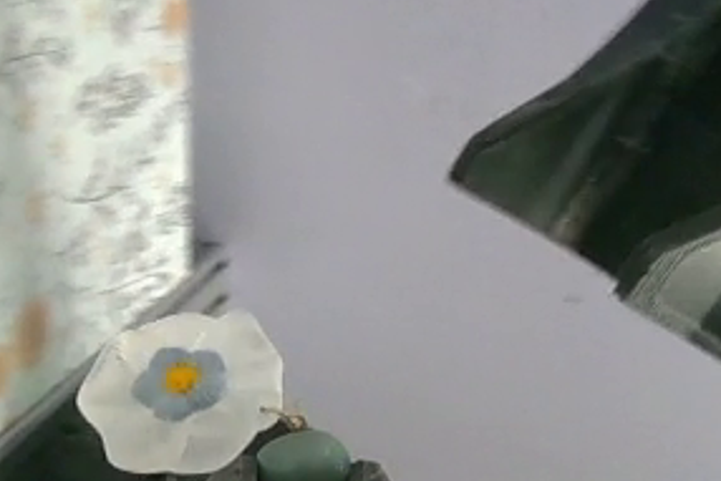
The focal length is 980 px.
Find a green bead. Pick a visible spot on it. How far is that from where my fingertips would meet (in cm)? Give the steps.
Where the fingertips would meet: pixel (288, 479), depth ≈ 14.9 cm
Green bead: pixel (303, 469), depth ≈ 13.6 cm
Ahead = object depth - fingertip depth = 13.6 - 14.9 = -1.3 cm
Right of the fingertips ≈ 0.2 cm
Down from the fingertips ≈ -0.3 cm
Distance = √(ahead² + right² + down²) = √((-1.3)² + 0.2² + (-0.3)²) = 1.3 cm
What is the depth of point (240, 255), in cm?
82.2
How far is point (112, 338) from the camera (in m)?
0.621
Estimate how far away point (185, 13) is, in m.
0.675
